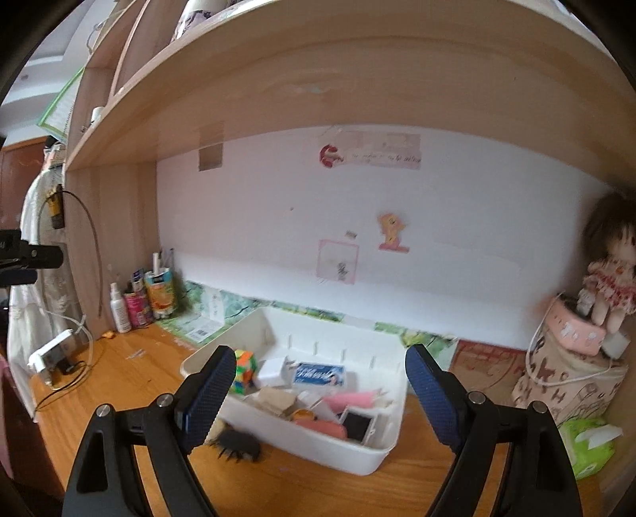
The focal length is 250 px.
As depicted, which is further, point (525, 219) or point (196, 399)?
point (525, 219)

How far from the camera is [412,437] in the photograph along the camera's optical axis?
0.991 feet

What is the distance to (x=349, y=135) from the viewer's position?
351mm

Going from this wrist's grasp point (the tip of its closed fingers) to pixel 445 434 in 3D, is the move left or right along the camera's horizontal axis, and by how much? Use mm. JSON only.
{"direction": "right", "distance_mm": 41}

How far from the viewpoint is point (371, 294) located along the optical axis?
1.390 feet

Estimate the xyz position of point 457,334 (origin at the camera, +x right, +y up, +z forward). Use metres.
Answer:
(0.239, -0.094, 0.380)

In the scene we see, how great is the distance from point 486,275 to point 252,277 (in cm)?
45.4

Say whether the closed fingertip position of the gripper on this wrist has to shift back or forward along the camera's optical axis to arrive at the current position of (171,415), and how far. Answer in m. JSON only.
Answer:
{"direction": "back", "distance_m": 0.066}

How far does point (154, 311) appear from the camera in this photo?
22.47 inches

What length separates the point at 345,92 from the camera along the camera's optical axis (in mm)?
213

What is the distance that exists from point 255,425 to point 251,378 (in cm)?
12.2

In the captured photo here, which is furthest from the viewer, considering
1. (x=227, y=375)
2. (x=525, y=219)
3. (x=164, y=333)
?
(x=164, y=333)

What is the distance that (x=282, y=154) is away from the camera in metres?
0.405

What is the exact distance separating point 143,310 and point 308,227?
50.5 cm

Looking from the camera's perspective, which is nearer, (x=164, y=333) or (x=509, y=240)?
(x=509, y=240)

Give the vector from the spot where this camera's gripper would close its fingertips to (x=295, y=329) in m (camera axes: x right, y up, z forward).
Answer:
(-0.055, -0.062, 0.369)

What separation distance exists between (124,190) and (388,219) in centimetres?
65.9

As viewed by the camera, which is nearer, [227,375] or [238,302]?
[227,375]

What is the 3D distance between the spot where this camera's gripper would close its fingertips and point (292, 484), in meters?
0.247

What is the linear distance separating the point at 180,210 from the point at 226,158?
0.680 feet

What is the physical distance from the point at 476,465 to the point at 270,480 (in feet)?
0.997

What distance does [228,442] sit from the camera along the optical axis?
0.263 m

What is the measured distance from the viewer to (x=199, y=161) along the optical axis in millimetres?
482

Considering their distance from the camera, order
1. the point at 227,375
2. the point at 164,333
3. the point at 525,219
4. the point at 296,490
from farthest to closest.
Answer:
the point at 164,333, the point at 525,219, the point at 296,490, the point at 227,375

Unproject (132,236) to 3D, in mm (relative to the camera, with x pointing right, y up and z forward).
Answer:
(-526, 123, 525)

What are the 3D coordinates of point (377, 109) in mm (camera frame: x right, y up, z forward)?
(72, 226, 259)

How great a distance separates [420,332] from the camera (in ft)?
1.328
